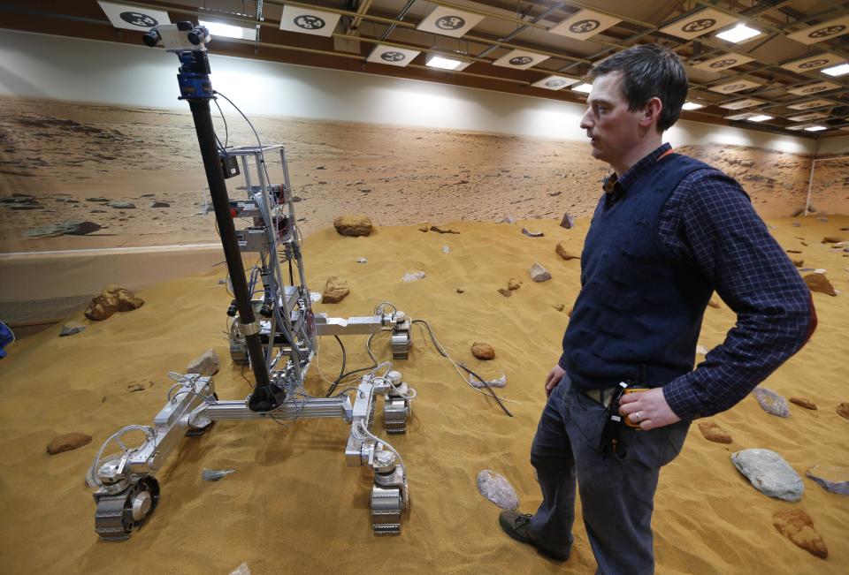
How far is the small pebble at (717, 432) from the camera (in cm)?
267.0
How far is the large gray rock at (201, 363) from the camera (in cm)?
302.1
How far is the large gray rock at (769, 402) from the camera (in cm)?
304.3
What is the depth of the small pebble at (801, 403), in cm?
305.9
